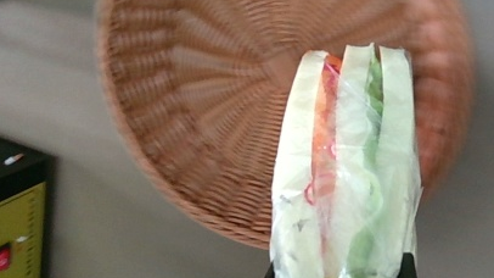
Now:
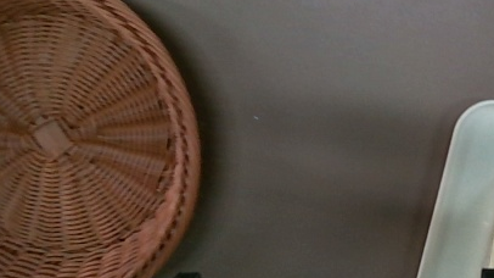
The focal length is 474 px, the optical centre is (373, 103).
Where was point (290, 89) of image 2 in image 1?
out of view
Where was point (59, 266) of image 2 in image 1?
hidden
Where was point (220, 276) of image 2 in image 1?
[447, 226]
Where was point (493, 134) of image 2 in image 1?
out of view
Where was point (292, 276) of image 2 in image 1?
out of view
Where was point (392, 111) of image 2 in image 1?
out of view
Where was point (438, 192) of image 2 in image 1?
out of view
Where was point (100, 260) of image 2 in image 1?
hidden
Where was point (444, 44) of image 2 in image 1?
out of view
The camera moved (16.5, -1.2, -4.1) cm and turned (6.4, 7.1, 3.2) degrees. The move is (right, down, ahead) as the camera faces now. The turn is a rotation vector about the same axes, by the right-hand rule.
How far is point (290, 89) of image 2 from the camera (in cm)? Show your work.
Match in image 1: out of view, so can't triangulate
Depth ≈ 41.7 cm
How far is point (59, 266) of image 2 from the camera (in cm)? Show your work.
Match in image 1: hidden, so can't triangulate
Depth ≈ 42.7 cm
